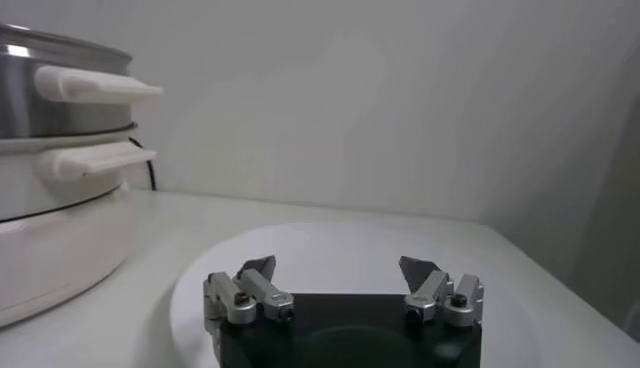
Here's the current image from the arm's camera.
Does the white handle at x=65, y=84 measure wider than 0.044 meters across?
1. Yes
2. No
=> 2
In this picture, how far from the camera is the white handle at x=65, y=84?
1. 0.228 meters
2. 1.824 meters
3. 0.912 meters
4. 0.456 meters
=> 1
